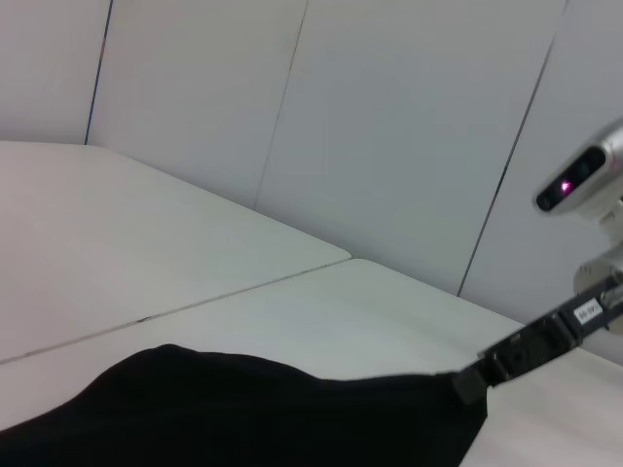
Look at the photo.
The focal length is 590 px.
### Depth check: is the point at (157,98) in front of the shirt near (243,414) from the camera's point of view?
no

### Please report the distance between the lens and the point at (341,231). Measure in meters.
0.975 m

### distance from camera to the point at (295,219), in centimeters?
101.0 cm

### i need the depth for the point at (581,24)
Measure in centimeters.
78.2 cm

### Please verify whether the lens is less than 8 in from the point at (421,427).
no

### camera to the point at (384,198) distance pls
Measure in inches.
36.8 in

